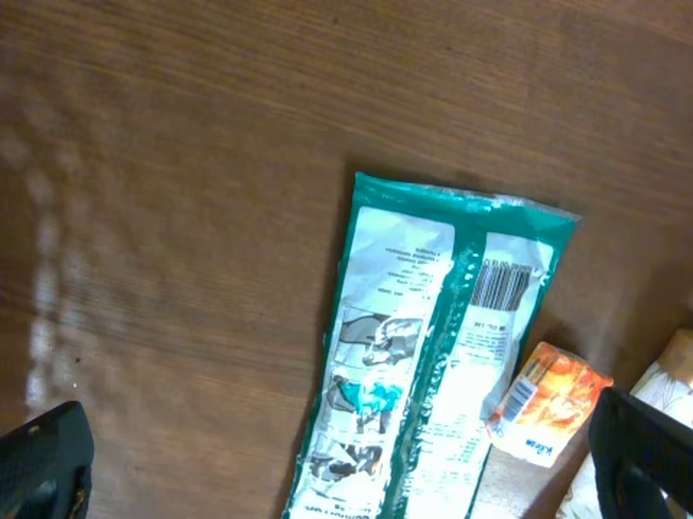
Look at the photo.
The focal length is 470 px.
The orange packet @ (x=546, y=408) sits 9.9in from the gripper's fingertips.
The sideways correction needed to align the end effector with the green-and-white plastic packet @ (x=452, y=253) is 2.9in right.
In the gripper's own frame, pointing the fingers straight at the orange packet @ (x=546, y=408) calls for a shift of 5.4in right and 5.6in down.
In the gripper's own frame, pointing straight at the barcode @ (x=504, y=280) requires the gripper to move down.
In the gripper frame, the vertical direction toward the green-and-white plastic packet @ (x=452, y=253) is down.
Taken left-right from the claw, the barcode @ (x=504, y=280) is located 4.2in right.
